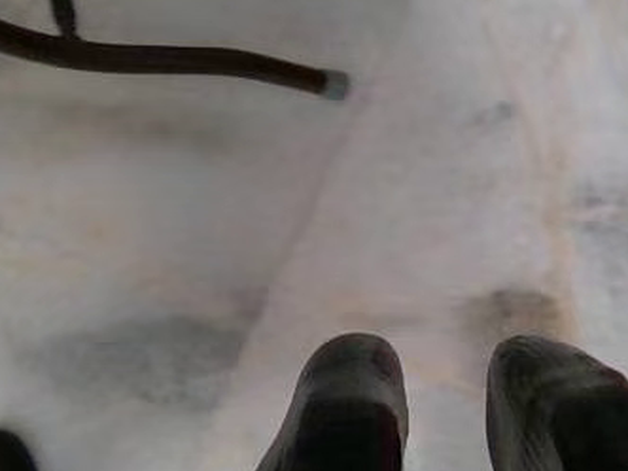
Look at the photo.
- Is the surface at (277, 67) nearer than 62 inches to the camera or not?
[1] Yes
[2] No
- [1] Yes
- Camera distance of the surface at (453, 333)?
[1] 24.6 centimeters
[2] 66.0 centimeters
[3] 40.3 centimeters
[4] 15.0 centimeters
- [2] 66.0 centimeters
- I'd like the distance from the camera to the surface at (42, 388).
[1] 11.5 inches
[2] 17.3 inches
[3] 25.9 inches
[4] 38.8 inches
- [3] 25.9 inches
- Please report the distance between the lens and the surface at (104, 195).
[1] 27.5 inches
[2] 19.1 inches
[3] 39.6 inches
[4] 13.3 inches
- [1] 27.5 inches
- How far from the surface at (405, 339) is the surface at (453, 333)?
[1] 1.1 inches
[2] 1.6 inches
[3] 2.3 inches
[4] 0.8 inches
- [2] 1.6 inches
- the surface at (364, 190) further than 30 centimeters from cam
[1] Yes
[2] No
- [1] Yes
